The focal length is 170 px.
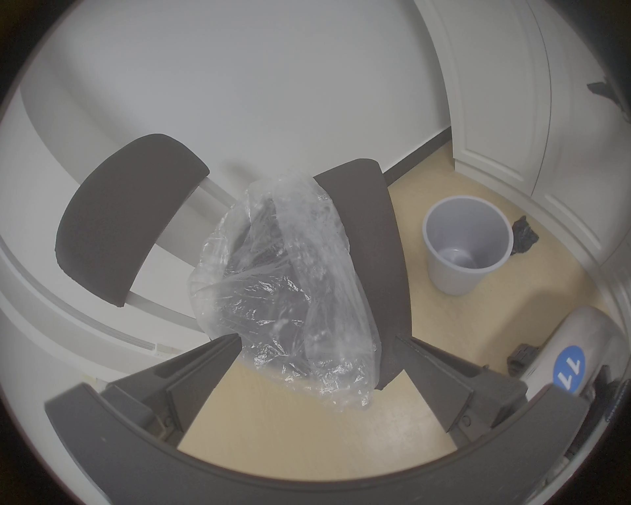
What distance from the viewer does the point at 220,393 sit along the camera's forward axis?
0.687m

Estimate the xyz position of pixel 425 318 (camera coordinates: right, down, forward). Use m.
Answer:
(0.357, 0.211, 0.466)

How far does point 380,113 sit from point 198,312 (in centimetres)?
89.7

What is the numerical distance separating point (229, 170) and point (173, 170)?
274 millimetres

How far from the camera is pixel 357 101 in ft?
1.703

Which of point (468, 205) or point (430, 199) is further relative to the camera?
point (430, 199)

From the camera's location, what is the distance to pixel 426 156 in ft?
2.602

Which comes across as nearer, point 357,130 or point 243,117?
point 243,117

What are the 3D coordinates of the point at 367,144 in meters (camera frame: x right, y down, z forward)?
(0.235, -0.480, 0.659)

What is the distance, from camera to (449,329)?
16.13 inches

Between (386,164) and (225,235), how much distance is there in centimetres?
80.2

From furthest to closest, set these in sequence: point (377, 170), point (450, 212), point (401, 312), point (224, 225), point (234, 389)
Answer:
point (234, 389), point (450, 212), point (224, 225), point (377, 170), point (401, 312)

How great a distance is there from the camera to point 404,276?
169mm

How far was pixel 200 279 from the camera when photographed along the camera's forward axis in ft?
0.829

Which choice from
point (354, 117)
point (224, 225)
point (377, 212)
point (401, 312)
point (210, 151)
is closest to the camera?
point (401, 312)

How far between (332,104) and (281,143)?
0.248 metres

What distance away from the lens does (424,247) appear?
0.583 m

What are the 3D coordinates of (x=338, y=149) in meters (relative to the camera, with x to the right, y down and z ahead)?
(0.095, -0.429, 0.635)

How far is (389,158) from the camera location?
0.739 meters

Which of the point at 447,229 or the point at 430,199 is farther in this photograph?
the point at 430,199

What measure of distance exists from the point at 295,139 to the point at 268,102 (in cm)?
16.6

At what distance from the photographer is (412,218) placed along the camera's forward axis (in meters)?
0.674

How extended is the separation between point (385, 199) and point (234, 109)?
1.838 feet
